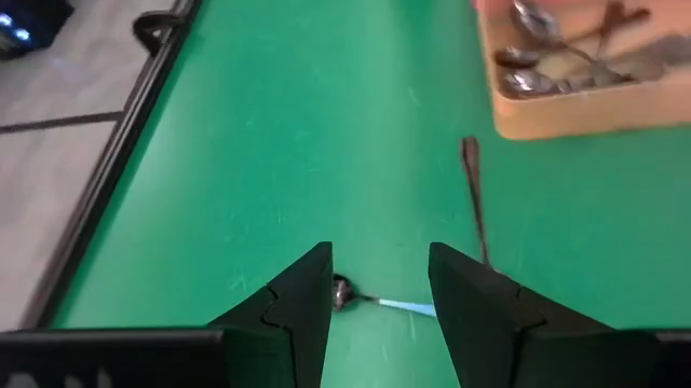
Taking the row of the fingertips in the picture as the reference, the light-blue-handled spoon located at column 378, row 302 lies below it.
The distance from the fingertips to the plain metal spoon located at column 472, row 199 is 23.8 centimeters.
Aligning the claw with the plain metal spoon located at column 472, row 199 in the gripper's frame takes 10.3 centimeters right and 5.7 centimeters down.
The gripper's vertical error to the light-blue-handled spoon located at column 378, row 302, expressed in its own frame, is 13.4 centimeters down.
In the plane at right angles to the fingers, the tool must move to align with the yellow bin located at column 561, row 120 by 17.4 centimeters right and 1.6 centimeters up.
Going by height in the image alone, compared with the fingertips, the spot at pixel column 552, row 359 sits lower.
